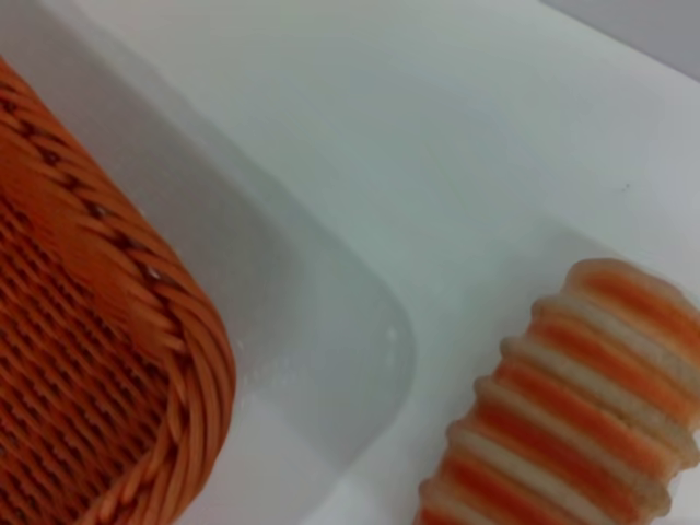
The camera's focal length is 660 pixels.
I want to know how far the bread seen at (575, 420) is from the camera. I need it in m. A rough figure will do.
0.19
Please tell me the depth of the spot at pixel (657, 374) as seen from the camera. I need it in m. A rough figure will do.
0.19
